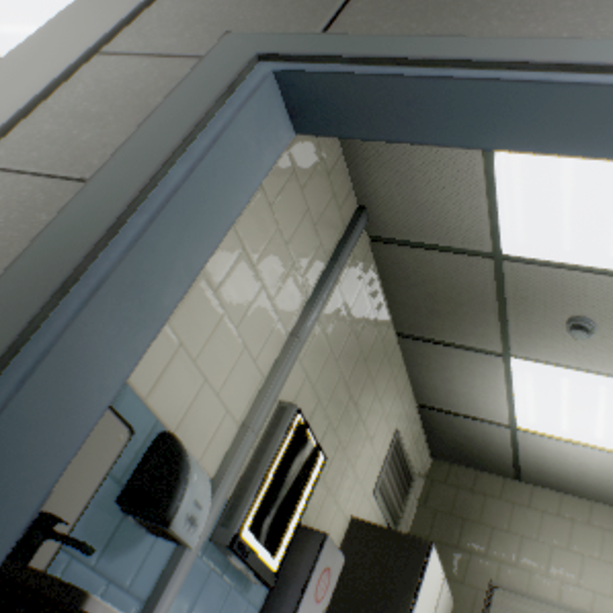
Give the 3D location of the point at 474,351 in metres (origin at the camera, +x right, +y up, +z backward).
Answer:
(1.17, -0.29, -4.46)

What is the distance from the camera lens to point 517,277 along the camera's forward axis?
3660 millimetres

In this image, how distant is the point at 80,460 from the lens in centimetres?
222

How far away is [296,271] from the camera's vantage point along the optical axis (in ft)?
10.7

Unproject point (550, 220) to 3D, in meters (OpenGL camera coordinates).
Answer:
(1.25, 0.45, -3.20)

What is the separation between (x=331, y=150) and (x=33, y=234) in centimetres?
217

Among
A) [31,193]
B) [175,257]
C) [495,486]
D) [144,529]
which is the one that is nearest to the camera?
[175,257]

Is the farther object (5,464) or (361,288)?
(361,288)

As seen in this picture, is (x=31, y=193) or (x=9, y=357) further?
(x=31, y=193)

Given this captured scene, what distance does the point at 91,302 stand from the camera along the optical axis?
1217mm

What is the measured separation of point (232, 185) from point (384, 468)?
12.5ft

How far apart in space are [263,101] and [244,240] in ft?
4.21

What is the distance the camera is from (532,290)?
3.69m

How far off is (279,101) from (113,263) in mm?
629

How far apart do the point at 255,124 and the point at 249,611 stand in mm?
2728

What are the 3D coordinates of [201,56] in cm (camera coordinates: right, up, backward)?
(-27, 66, -169)

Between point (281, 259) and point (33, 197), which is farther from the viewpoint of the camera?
point (281, 259)

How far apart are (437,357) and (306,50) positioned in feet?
11.4

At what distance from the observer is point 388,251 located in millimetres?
3972

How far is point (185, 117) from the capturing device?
58.0 inches

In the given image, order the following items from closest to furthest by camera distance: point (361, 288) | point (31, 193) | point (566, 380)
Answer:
point (31, 193), point (361, 288), point (566, 380)

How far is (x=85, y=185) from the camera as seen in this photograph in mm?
1403

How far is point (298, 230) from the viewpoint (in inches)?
126
